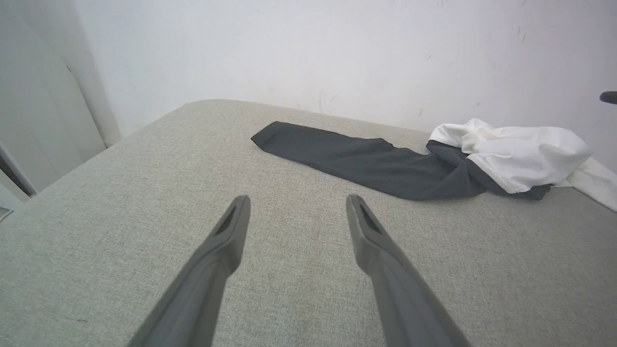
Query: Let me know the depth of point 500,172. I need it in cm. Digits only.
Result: 27.7
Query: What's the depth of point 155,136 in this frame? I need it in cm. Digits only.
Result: 36.8
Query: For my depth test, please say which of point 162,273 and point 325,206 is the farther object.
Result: point 325,206
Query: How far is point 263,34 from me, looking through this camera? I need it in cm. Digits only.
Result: 58.3
